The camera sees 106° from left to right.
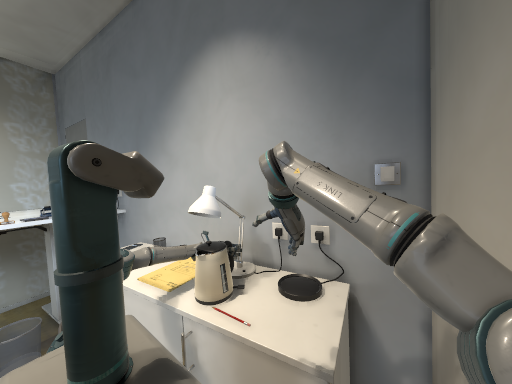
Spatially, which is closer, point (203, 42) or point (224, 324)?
point (224, 324)

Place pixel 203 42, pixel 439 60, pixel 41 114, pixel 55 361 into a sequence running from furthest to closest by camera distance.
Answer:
pixel 41 114 > pixel 203 42 > pixel 439 60 > pixel 55 361

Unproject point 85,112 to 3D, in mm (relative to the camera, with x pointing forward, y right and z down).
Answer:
(2042, -1801, -840)

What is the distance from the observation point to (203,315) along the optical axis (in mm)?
674

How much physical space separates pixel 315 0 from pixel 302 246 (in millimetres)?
1107

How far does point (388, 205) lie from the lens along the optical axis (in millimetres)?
210

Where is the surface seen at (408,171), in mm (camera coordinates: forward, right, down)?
(720, 568, -76)

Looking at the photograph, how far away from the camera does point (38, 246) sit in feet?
7.430

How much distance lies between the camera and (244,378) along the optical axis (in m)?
0.594

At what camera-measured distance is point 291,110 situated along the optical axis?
928mm

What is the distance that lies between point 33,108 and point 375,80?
135.62 inches

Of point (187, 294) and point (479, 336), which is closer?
point (479, 336)

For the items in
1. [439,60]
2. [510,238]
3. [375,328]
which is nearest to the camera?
[510,238]

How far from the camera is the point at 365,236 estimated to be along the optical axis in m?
0.214

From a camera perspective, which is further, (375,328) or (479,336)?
(375,328)

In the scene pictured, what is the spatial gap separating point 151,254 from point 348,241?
0.805 metres

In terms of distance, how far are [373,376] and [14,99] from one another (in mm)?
3867

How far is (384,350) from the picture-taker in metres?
0.796

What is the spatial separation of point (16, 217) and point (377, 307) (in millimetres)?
2529

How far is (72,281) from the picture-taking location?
0.209 metres

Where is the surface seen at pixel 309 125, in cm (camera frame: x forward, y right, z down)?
(89.0, 24.6, -30.6)

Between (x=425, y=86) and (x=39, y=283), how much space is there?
3.798 meters

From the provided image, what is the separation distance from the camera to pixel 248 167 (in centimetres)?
107.0
